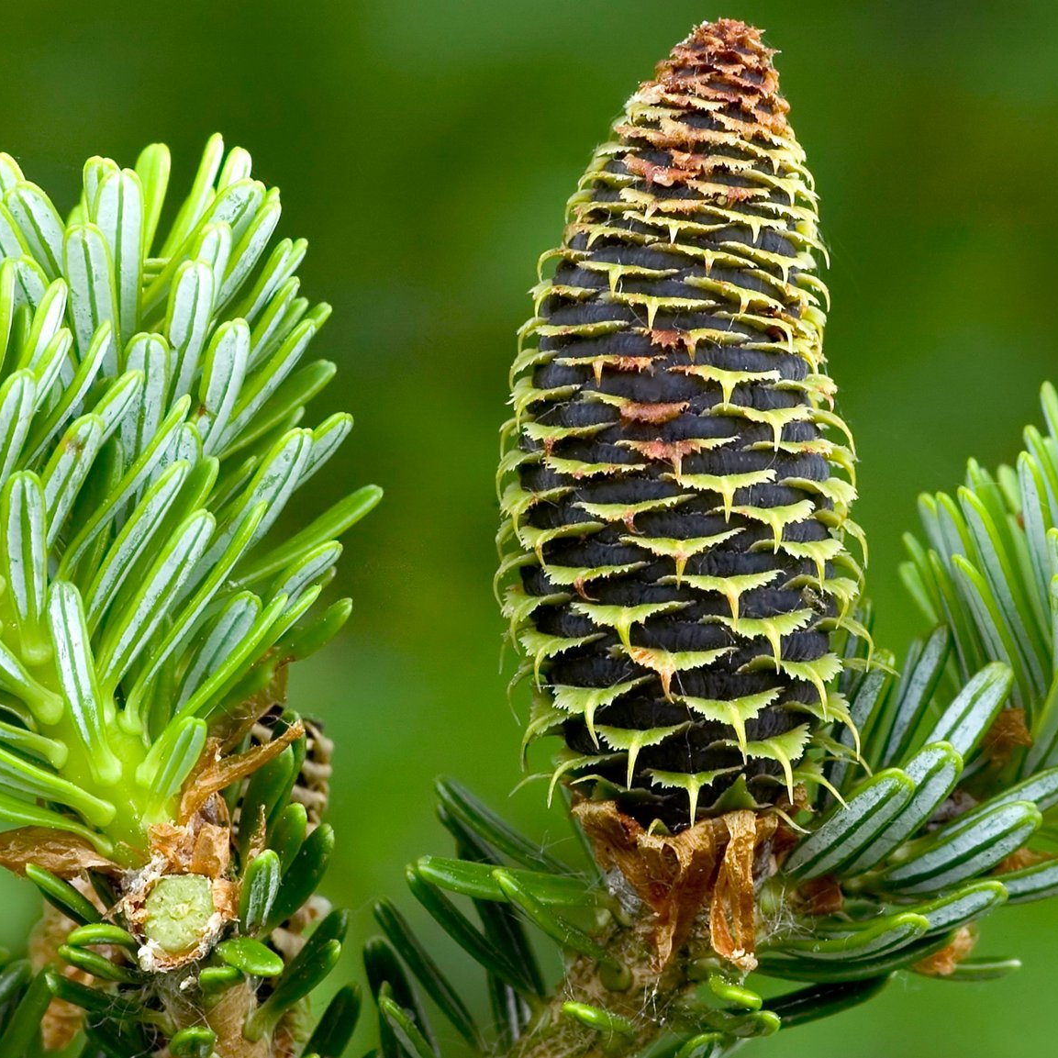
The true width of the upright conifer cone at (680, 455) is 1 in.
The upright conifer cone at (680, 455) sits 6 in from the camera.
